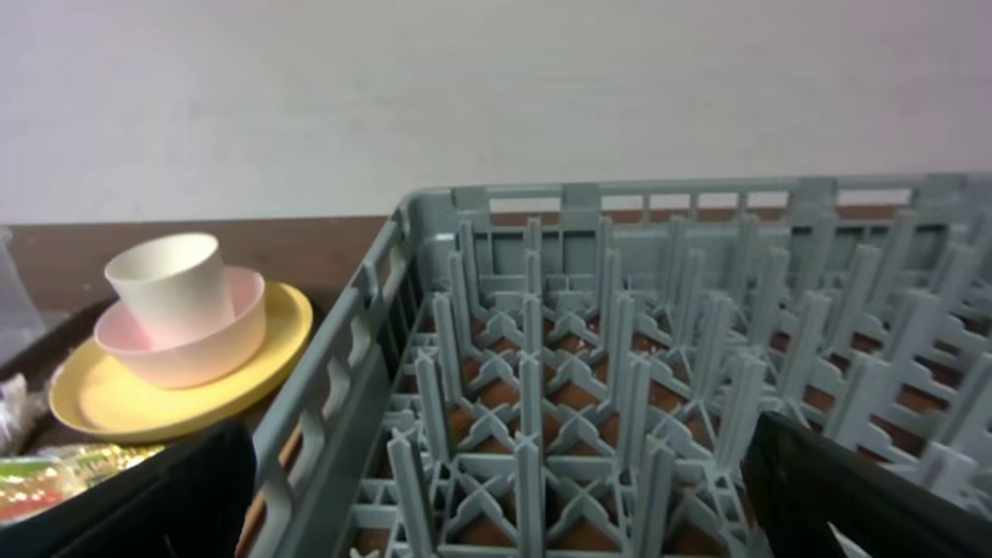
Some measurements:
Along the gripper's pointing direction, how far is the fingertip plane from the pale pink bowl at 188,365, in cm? 22.1 cm along the approach axis.
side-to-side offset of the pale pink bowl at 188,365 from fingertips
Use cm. Should be 21.5 cm to the left.
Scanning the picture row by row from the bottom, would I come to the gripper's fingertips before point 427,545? No.
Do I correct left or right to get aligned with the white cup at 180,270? That's left.
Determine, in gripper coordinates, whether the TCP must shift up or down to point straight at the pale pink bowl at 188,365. It's down.
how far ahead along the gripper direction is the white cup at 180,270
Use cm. Approximately 27.0 cm.
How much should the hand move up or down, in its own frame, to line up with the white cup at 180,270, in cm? Go 8.0 cm down.
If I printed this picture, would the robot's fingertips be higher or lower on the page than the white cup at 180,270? The robot's fingertips are lower in the picture.
